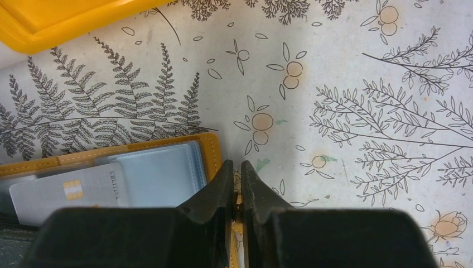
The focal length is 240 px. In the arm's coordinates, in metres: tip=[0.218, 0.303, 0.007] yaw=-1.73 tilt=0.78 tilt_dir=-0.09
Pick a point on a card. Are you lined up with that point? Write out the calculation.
Card: at (87, 187)
Spot straight below the gripper: (238, 164)
Gap right in the picture ≈ -0.092 m
Gap up in the picture ≈ -0.012 m
Picture right, in the arm's axes = (cos(yaw), sin(yaw)) = (cos(-1.73), sin(-1.73)) = (-0.159, -0.987)
Picture up, in the arm's axes = (-sin(yaw), cos(yaw)) = (0.987, -0.159)
Move = gap right * picture right + gap up * picture up = -0.092 * (-0.159, -0.987) + (-0.012) * (0.987, -0.159) = (0.003, 0.093) m
Target = tip + move = (0.218, 0.303) + (0.003, 0.093) = (0.221, 0.396) m
Length of the move = sqrt(0.003^2 + 0.093^2) = 0.093 m
Lined up (within 0.02 m)? 0.093 >= 0.02, so no
